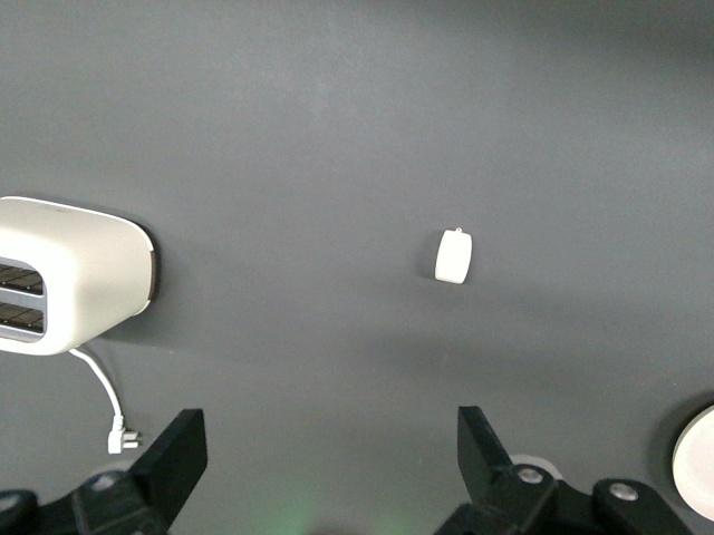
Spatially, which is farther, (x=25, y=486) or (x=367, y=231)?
(x=25, y=486)

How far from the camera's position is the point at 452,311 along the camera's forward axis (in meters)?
0.56

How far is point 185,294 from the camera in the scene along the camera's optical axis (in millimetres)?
590

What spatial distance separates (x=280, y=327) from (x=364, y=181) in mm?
226

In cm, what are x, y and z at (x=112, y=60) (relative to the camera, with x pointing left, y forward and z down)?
(30.3, 52.2, -25.8)

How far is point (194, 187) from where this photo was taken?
55.1 cm

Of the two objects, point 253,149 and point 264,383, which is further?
point 264,383

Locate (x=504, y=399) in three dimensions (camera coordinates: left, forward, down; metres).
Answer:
(-0.197, 0.588, 0.174)

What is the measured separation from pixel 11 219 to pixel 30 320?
110 mm

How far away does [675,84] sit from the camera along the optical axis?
47.6 centimetres

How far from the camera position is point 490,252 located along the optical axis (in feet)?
1.77

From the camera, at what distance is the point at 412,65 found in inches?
19.47

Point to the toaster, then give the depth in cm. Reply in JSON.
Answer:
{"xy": [68, 274], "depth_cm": 42.2}

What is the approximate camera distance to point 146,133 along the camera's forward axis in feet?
1.77

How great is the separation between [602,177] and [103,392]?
743 mm

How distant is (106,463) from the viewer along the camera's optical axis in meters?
0.67

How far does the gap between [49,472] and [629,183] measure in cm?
93.8

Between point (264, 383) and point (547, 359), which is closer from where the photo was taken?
point (547, 359)
